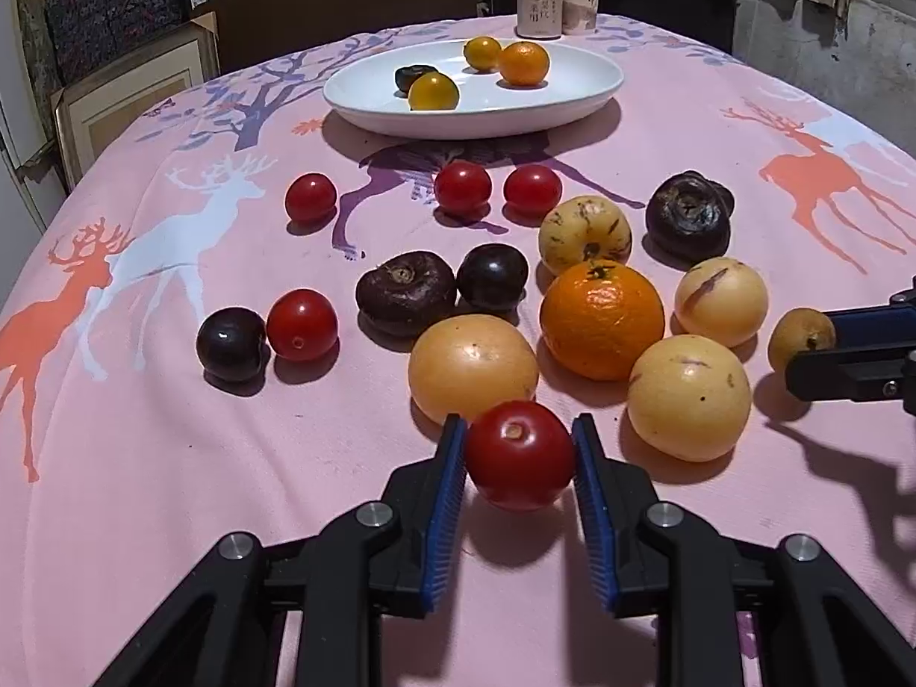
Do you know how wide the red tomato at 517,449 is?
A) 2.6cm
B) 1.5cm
A)
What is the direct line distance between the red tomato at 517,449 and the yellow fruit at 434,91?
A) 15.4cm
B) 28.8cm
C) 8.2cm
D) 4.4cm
B)
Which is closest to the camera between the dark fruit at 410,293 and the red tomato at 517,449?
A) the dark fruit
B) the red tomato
B)
